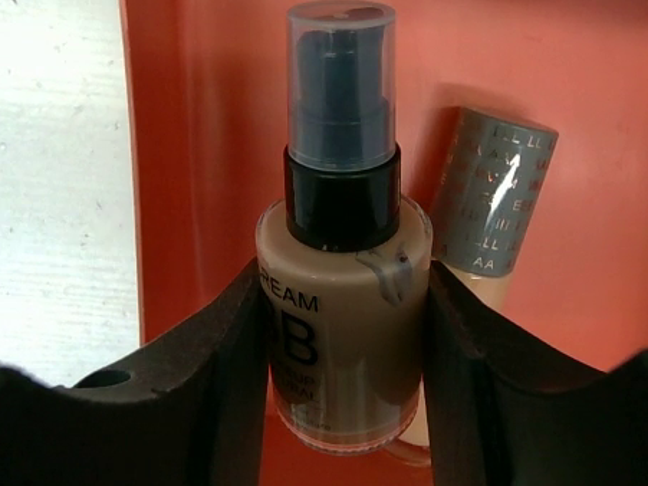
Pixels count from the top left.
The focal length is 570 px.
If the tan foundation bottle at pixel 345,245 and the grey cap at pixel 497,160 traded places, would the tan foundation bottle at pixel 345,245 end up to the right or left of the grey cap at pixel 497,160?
Right

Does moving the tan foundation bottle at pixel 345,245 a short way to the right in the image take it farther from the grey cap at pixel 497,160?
No

